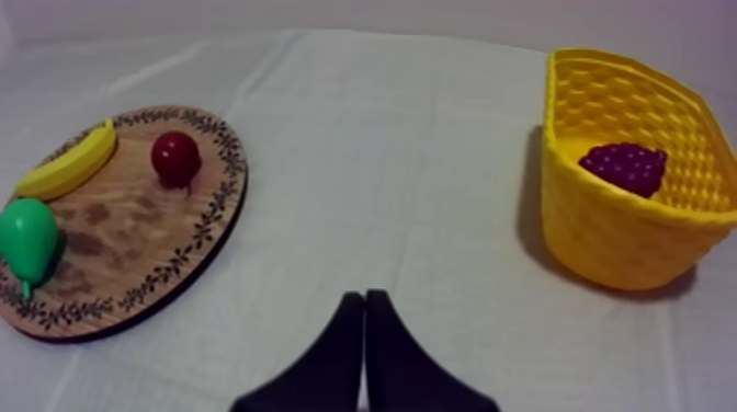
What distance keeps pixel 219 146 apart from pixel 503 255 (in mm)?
281

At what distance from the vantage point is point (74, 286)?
0.945 ft

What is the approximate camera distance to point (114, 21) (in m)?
0.63

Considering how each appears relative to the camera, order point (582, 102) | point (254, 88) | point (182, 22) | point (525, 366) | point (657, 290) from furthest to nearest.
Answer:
point (182, 22), point (254, 88), point (582, 102), point (657, 290), point (525, 366)

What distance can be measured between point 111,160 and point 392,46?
0.39 meters

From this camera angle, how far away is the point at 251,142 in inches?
16.36

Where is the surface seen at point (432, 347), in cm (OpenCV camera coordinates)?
(3.4, 9.2, 26.9)

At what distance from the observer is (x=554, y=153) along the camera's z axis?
0.25 meters

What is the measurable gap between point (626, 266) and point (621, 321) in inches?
1.82

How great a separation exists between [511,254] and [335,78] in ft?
1.01

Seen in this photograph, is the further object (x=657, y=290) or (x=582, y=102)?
(x=582, y=102)

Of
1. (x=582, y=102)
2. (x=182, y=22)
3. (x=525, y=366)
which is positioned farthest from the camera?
(x=182, y=22)

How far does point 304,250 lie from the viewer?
1.066ft

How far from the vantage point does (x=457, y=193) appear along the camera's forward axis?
0.37 metres

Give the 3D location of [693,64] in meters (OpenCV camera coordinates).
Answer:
(0.491, -0.225, 0.509)

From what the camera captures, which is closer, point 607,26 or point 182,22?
point 607,26

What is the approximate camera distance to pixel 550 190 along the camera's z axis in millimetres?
276

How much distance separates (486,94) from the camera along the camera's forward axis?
0.48 metres

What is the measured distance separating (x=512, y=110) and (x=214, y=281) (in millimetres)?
357

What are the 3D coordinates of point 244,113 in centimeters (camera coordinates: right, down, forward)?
(-15.3, -10.5, 45.3)

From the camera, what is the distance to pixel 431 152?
40.5cm

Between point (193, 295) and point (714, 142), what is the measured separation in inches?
17.62

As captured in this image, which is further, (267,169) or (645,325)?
(267,169)
